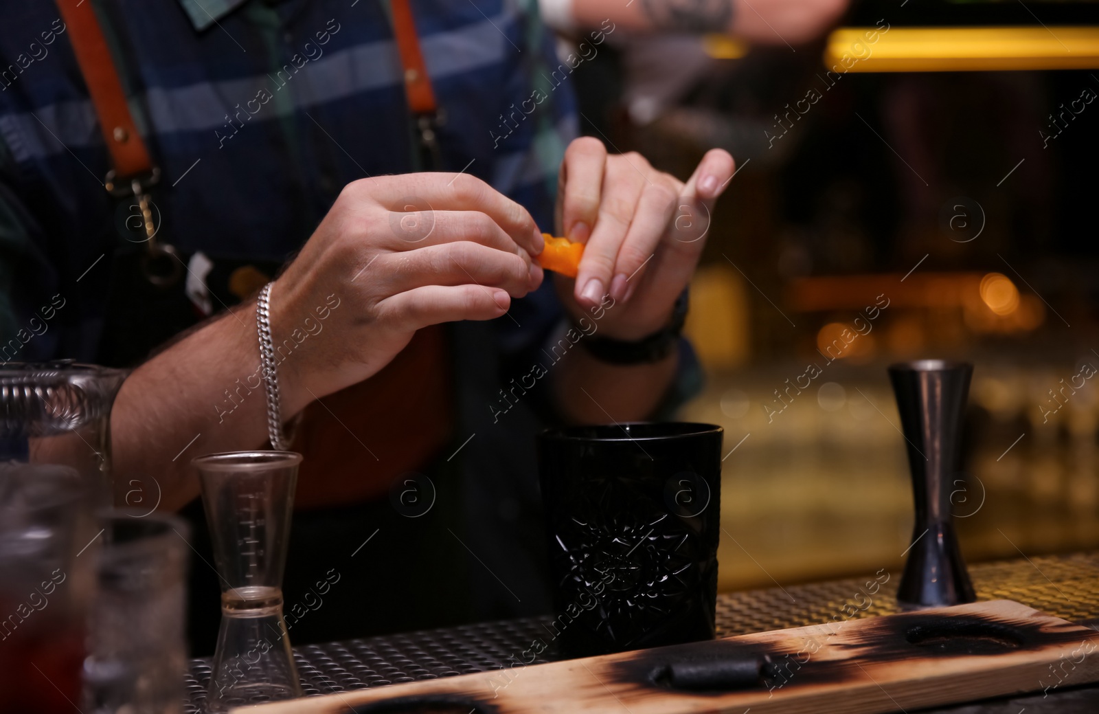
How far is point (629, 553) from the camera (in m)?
1.11
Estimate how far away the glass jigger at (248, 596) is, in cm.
107.5
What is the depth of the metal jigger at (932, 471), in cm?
119.2
